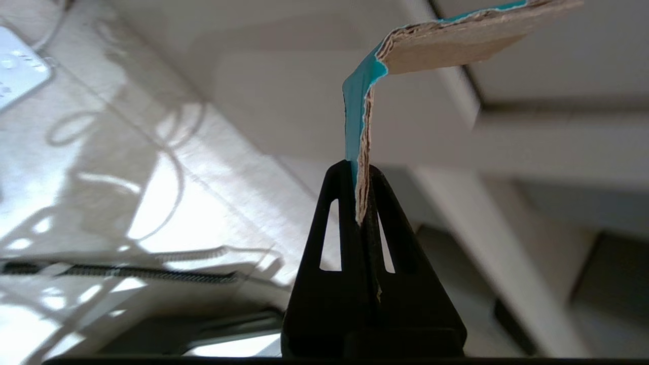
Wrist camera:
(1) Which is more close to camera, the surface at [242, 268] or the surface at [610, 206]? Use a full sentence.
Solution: Looking at the surface at [242, 268] and the surface at [610, 206], the camera sits closer to the surface at [610, 206].
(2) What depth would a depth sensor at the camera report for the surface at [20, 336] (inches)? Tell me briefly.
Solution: The surface at [20, 336] sits 21.9 inches from the camera.
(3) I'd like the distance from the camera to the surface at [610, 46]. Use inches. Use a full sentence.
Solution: Seen from the camera, the surface at [610, 46] lies at a depth of 5.7 inches.
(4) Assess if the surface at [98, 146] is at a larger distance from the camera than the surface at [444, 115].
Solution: Yes
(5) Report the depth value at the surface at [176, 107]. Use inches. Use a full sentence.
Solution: The photo places the surface at [176, 107] at a depth of 23.9 inches.
